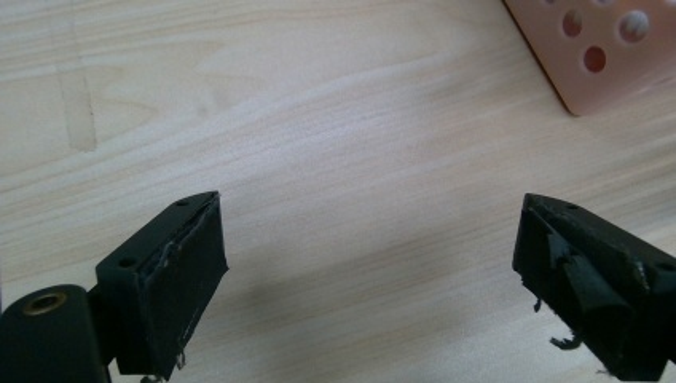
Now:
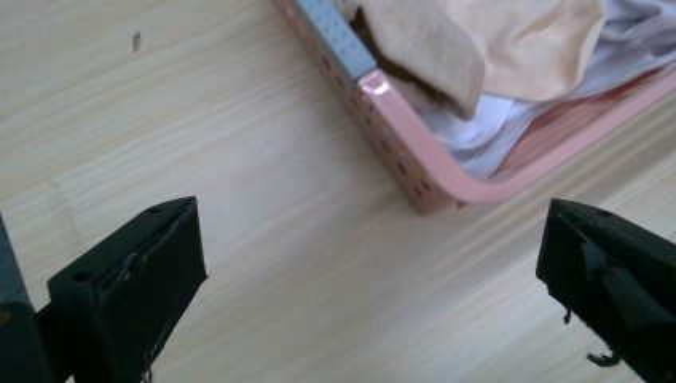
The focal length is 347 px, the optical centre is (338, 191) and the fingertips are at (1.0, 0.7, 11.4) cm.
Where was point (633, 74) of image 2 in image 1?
out of view
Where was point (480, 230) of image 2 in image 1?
[652, 155]
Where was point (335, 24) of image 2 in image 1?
out of view
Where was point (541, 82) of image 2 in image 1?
out of view
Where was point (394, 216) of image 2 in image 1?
[528, 108]
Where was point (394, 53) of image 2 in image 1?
out of view
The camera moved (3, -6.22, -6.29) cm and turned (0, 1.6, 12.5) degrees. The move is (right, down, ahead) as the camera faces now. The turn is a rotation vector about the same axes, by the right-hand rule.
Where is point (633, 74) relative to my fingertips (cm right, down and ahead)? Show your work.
Match in image 1: out of view, so can't triangulate
Depth by eye ≈ 20.5 cm
Right of the camera ≈ 17.6 cm
Down from the camera ≈ -7.0 cm
From the fingertips = (right, down, depth) - fingertips = (17.6, -7.0, 20.5) - (1.0, 0.7, 11.4) = (16.6, -7.7, 9.1) cm
Would closing now pinch that exact spot? no
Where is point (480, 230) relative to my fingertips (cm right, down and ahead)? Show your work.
Match in image 1: (652, 155)
Lens distortion: small
Without the rotation = (652, 155) rotated by (0, -1.6, -12.5) degrees = (620, 91)
Parallax in x = 620 - 480 = 140 px
Pixels from centre = 620 - 338 = 282 px
Depth = (focal length · move right - pixels from centre · move ahead) / parallax = (347 · 3 - 282 · (-6.29)) / 140 = (1041 - (-1773.78)) / 140 = 2814.78 / 140 = 20.1 cm
Right of the camera = (x - centre x) · depth / focal length = (480 - 338) · 20.1 / 347 = 8.2 cm
Down from the camera = (y - centre y) · depth / focal length = (230 - 191) · 20.1 / 347 = 2.3 cm
From the fingertips = (right, down, depth) - fingertips = (8.2, 2.3, 20.1) - (1.0, 0.7, 11.4) = (7.2, 1.6, 8.7) cm
Would closing now pinch that exact spot? no
